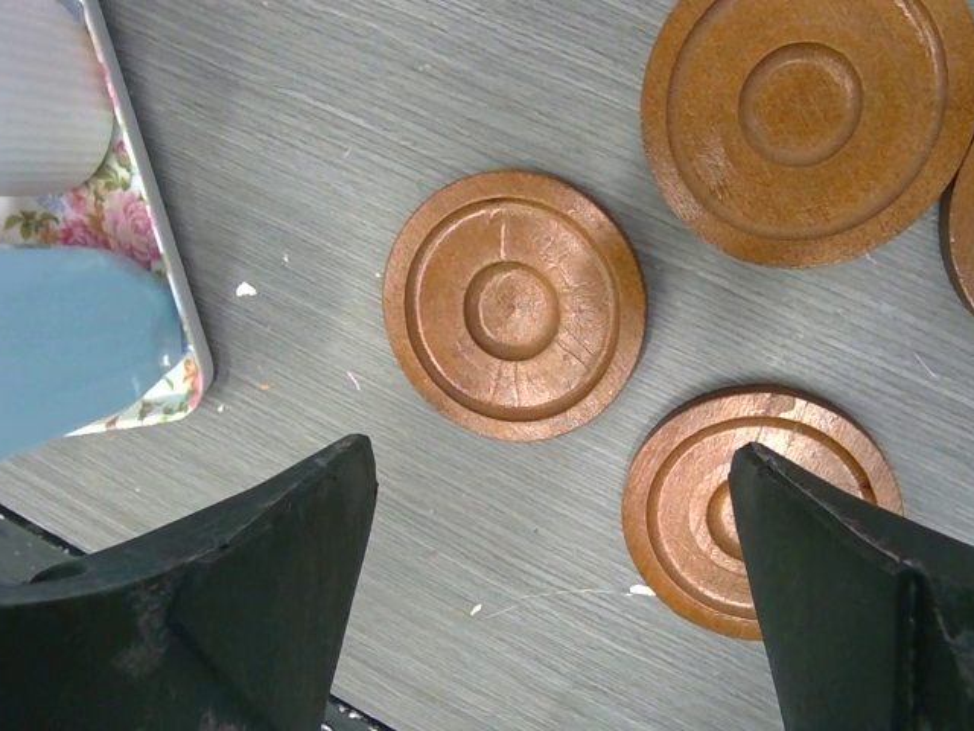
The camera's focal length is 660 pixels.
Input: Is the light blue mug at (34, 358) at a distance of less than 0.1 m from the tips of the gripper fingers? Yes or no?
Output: no
